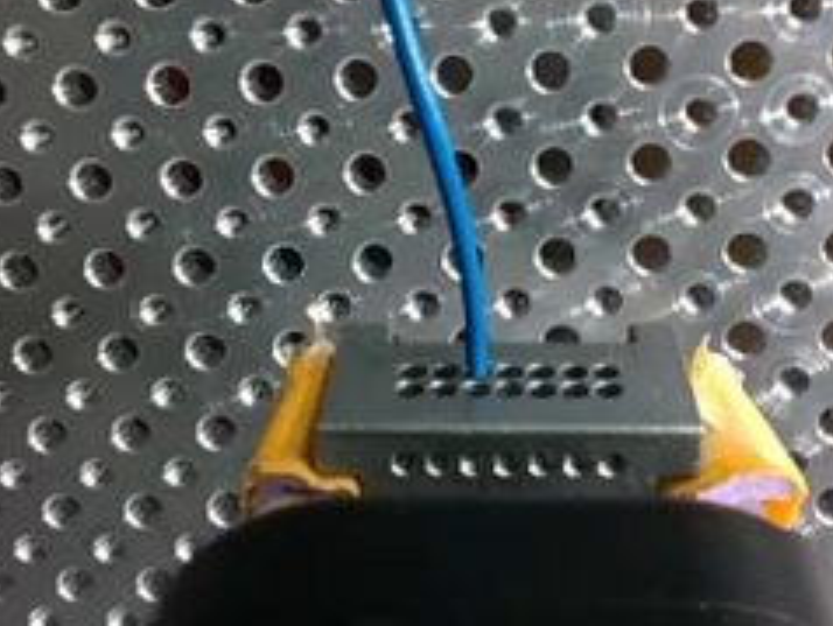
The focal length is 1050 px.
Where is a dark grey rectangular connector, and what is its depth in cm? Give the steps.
Location: (579, 424)
Edge pixels: (323, 410), (694, 410)
Size in pixels = 694 - 323 = 371 px
Physical size ≈ 3.9 cm
Distance from the camera = focal length * physical size / size in pixels = 1050 * 3.9 / 371 = 11.0 cm
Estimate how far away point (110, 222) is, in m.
0.23
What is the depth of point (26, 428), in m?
0.25
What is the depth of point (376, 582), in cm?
7.6
